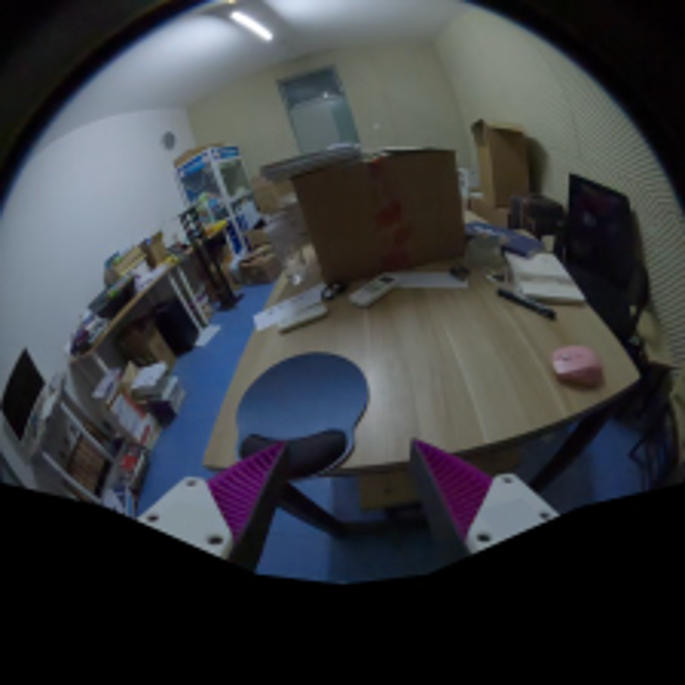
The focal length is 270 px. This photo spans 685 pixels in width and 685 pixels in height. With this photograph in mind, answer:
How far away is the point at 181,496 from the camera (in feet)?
0.258

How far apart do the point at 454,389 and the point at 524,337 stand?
0.597 feet

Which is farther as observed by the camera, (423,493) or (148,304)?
(148,304)

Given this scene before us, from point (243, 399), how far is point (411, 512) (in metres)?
0.790

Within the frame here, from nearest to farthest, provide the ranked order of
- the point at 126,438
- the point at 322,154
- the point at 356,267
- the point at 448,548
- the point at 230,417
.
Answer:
the point at 448,548 < the point at 230,417 < the point at 322,154 < the point at 356,267 < the point at 126,438

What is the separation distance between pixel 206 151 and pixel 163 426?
3.123 metres

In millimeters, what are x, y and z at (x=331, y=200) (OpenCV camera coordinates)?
(-26, -334, 570)

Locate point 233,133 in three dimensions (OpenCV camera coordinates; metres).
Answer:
(-1.633, -3.126, 2.789)

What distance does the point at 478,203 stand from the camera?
2.084m

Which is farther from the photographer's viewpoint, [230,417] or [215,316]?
[215,316]

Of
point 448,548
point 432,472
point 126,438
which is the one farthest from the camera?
point 126,438

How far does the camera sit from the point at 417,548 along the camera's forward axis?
712 millimetres

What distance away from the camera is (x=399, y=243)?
0.646 metres

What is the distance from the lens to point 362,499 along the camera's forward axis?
1.737 ft

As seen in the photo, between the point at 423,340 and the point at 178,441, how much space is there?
156.5 centimetres

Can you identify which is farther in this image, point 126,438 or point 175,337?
point 175,337

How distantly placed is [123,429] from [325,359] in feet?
5.102

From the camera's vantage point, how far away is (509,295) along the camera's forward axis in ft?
1.576

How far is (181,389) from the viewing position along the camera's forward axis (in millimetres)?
1596

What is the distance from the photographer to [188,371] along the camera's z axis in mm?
1891

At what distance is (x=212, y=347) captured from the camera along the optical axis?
208.7cm

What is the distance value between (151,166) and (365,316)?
354.4cm

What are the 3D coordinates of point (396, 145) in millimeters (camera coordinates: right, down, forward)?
(731, -2712, 2893)
